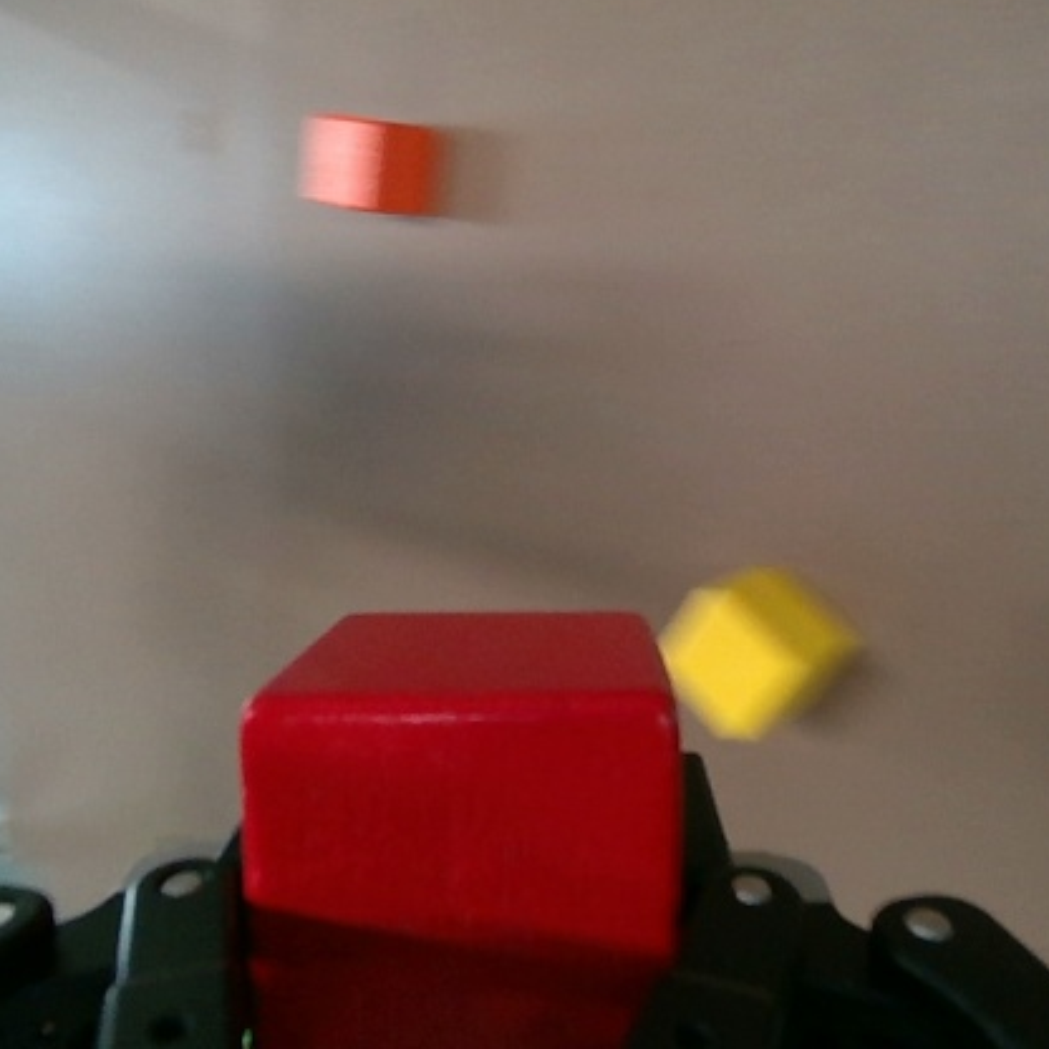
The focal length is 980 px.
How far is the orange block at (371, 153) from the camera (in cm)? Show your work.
Physical span ≈ 4.8 cm
Edge pixels: (367, 209), (374, 118)
Span in pixels = √((374 − 367)² + (209 − 118)²) = 91 px
Depth = focal length × physical span ÷ span in pixels = 980 × 4.8 ÷ 91 = 51.7 cm
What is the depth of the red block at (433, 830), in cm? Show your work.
Physical span ≈ 5.1 cm
Edge pixels: (243, 830), (679, 830)
Span in pixels = 679 − 243 = 436 px
Depth = focal length × physical span ÷ span in pixels = 980 × 5.1 ÷ 436 = 11.5 cm
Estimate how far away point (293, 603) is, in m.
0.72
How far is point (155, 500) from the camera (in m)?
0.85
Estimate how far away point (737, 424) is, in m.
0.45
